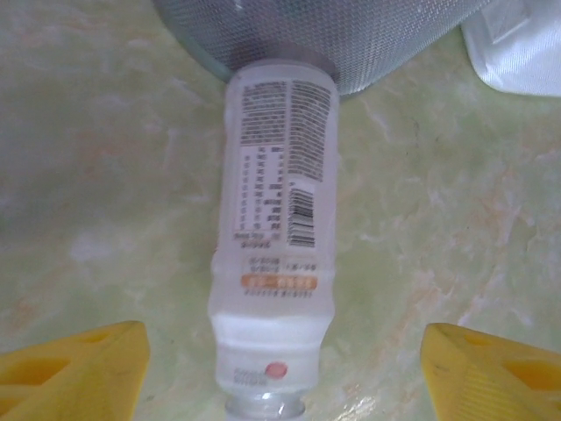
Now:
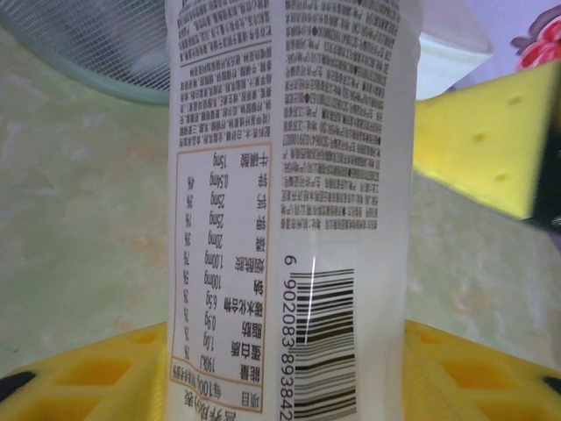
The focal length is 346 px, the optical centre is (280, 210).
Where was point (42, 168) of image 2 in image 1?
[195, 175]
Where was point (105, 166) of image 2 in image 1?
hidden
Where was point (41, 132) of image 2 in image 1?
[195, 138]
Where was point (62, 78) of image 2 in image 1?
[213, 78]
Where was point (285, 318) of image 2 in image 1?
moved
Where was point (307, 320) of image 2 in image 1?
moved
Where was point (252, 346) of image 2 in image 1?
moved
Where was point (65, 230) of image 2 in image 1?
[211, 237]
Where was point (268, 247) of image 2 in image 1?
moved
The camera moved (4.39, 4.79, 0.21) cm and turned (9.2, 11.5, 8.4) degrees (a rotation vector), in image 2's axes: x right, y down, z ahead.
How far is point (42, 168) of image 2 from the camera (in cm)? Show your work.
Match in image 1: (195, 175)
Lens distortion: small
With the camera's turn undone = (195, 175) rotated by (-9.2, -11.5, -8.4) degrees = (116, 249)
Shift in y = 249 - 168 = 81 px
Pixels from centre = 249 - 210 = 39 px
Depth = (focal length · move down - pixels from centre · move ahead) / shift = (346 · 4.79 - 39 · 0.21) / 81 = (1657.34 - 8.19) / 81 = 1649.15 / 81 = 20.4 cm
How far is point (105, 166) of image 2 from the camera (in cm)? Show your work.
Match in image 1: hidden, so can't triangulate
Estimated depth ≈ 22.1 cm
